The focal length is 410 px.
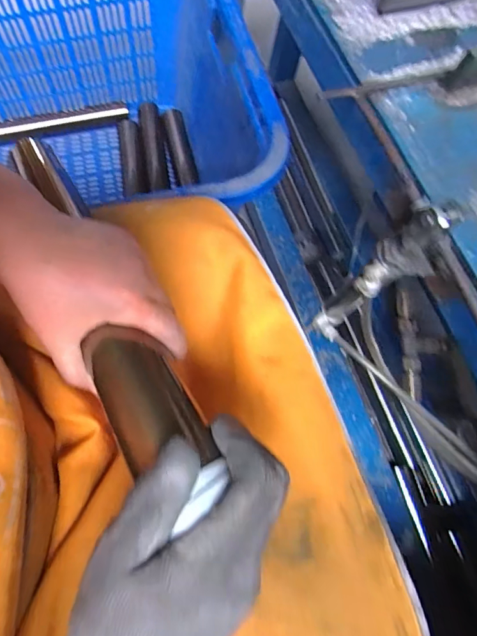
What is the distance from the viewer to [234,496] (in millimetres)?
201

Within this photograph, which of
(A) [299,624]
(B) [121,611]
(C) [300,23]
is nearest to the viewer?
(B) [121,611]

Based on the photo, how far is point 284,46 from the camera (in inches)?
34.05

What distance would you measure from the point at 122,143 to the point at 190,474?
92.0 centimetres

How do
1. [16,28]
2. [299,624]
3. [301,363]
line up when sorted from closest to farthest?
1. [299,624]
2. [301,363]
3. [16,28]

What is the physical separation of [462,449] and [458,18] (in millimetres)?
475

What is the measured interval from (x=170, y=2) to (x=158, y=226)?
658mm

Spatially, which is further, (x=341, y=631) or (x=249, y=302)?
(x=249, y=302)

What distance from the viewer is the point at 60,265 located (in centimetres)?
23.8

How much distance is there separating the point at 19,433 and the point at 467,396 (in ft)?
1.79

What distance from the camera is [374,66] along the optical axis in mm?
385

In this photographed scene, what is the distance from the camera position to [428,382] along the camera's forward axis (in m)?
0.72

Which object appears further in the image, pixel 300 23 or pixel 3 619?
pixel 300 23

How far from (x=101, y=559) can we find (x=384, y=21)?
20.11 inches

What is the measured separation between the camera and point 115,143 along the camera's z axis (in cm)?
91.7

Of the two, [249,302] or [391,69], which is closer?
[249,302]

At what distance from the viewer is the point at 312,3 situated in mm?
403

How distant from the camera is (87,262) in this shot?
243mm

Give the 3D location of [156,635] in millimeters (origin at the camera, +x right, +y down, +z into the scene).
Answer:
(-36, 130, 188)

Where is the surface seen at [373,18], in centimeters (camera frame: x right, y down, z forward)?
(14.0, -31.3, 40.4)

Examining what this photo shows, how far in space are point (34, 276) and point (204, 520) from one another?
16.3 cm

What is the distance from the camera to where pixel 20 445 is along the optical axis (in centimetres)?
23.9

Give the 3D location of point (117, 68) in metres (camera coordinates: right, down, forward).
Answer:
(-0.275, -0.566, 0.826)
